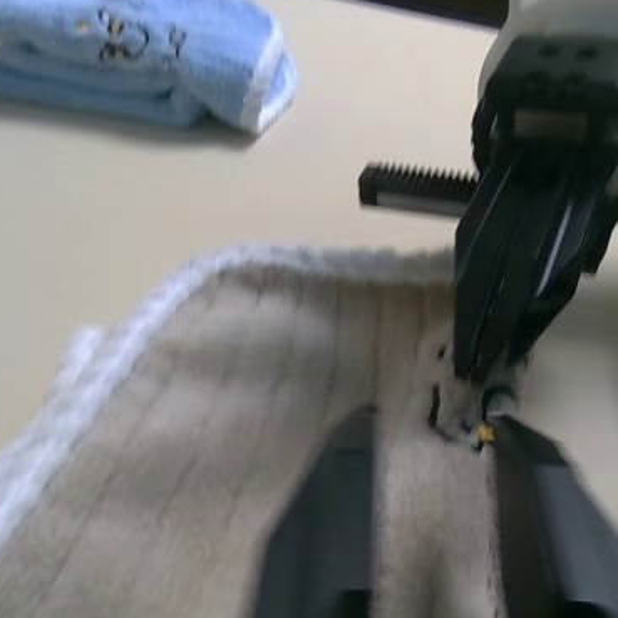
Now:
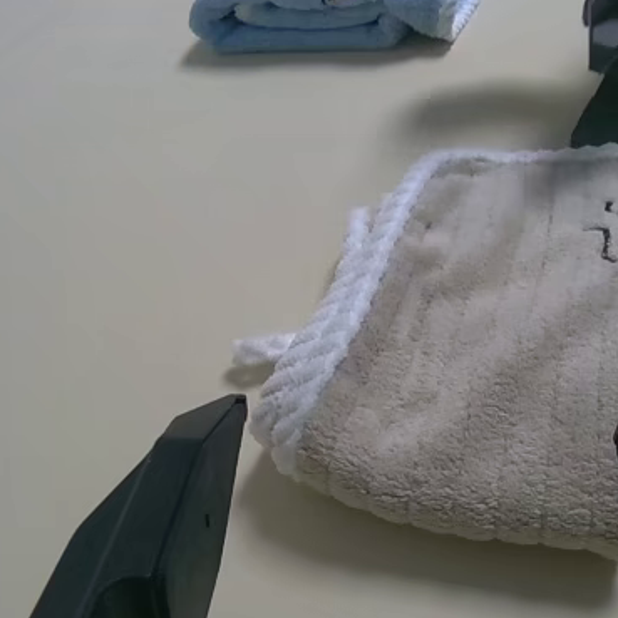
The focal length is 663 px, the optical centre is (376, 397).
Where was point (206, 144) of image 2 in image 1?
out of view
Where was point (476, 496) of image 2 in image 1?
out of view
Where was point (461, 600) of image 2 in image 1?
out of view
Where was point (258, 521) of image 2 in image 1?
out of view
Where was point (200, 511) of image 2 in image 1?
on the gripper
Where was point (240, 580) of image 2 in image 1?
out of view
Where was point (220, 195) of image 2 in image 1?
out of view
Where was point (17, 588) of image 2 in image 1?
out of view
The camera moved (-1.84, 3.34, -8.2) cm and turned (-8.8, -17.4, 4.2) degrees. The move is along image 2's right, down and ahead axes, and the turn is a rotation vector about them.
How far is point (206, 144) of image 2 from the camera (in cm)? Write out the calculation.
Match in image 1: out of view, so can't triangulate
Estimated depth: about 37.5 cm
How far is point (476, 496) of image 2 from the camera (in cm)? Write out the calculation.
Match in image 1: out of view, so can't triangulate
Estimated depth: about 20.0 cm
